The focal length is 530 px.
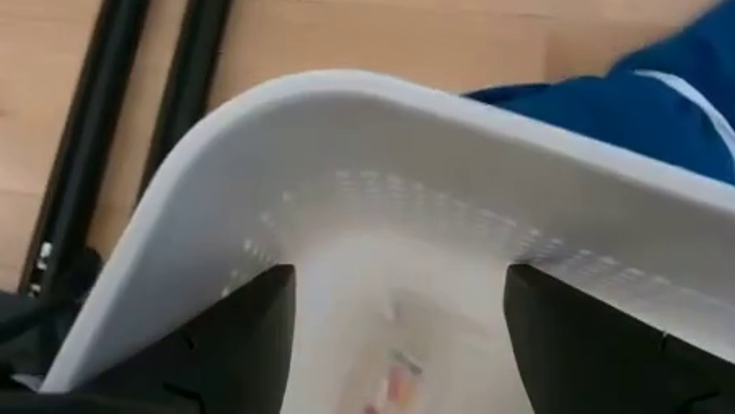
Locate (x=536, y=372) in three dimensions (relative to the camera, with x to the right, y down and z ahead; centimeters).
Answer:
(2.8, 2.7, 8.9)

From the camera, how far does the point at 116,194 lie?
299mm

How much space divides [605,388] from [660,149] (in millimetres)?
184

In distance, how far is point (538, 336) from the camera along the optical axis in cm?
8.7

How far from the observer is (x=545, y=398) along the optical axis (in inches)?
3.40

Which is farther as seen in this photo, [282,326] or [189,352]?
[282,326]

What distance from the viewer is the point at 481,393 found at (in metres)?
0.238

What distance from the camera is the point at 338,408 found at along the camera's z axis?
0.816 ft

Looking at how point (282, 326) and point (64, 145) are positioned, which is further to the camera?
point (64, 145)

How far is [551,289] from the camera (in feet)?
0.293

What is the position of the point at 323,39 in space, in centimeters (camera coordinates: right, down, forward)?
(-2.7, -10.0, 31.3)

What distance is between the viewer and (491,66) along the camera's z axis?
0.990 ft

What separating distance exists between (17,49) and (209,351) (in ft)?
1.142

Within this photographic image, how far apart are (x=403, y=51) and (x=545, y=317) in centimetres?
24.8

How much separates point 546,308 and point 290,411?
0.187 m

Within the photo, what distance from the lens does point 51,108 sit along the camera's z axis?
1.006 feet

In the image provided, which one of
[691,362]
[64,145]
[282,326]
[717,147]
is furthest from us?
[64,145]

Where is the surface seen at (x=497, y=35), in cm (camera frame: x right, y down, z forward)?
(7.5, -9.9, 30.6)

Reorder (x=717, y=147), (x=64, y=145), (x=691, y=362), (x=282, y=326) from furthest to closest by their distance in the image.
(x=64, y=145) > (x=717, y=147) > (x=282, y=326) > (x=691, y=362)

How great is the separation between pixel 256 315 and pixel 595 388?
48 mm

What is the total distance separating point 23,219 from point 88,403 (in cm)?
31.2

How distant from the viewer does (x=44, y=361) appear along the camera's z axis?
0.245m

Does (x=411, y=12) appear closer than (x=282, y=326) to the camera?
No
